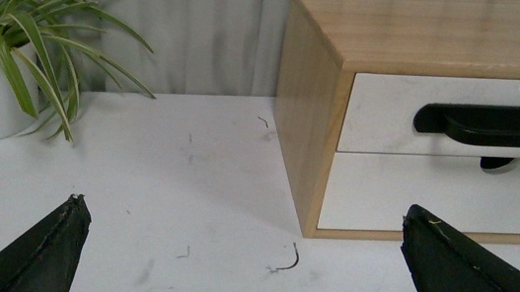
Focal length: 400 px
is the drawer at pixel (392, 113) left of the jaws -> no
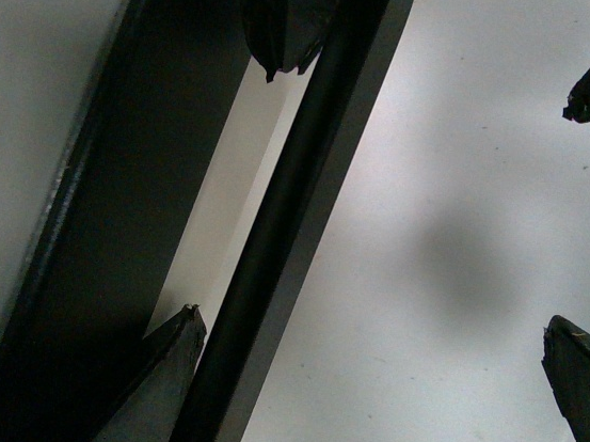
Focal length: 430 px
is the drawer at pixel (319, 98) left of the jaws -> yes
